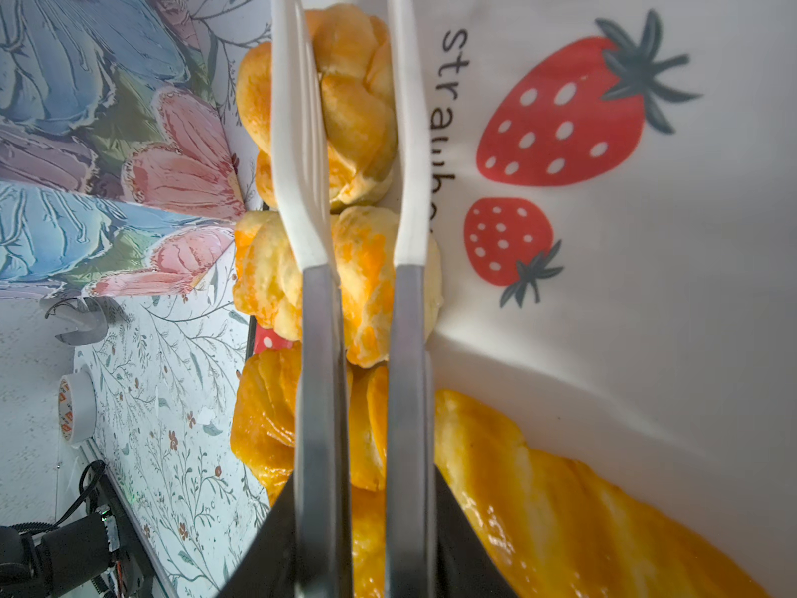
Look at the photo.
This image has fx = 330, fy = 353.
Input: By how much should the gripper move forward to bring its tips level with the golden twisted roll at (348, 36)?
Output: around 95 mm
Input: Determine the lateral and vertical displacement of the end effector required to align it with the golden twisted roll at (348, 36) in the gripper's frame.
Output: left by 5 mm / up by 112 mm
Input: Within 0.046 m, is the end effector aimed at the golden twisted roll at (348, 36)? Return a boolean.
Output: false
